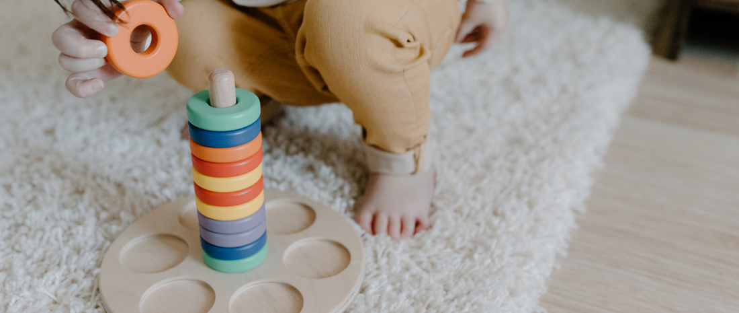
Quick check: width of the orange ring at (226, 153)? Answer: To fit around the orange ring at (226, 153), the fingers should spread 4.8cm.
How much length does the mint green ring at (223, 114) have? Answer: Tip to tip, the mint green ring at (223, 114) measures about 5.1cm.
How far away from the viewer does the red ring at (227, 166) sit? Answer: By my estimate, the red ring at (227, 166) is 52.7cm from the camera.
How long is it, the red ring at (227, 166)? Answer: The estimated length of the red ring at (227, 166) is 4.9cm.
